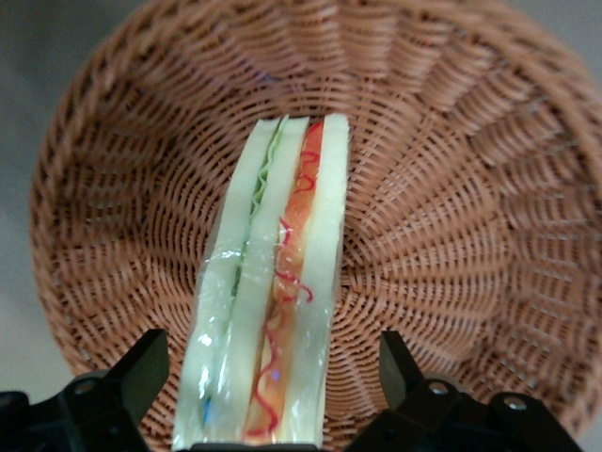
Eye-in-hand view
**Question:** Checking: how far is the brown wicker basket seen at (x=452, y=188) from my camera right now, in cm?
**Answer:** 19.1 centimetres.

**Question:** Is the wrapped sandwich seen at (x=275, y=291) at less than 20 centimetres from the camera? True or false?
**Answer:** True.

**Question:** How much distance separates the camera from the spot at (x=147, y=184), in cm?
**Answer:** 21.2 centimetres.

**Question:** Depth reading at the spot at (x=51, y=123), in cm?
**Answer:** 16.7 centimetres.

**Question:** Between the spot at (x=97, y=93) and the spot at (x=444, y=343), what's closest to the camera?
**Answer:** The spot at (x=97, y=93).

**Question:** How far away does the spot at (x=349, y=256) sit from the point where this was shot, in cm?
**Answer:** 20.9 centimetres.

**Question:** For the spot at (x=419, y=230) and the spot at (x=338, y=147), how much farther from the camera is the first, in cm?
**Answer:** 3.6 centimetres.

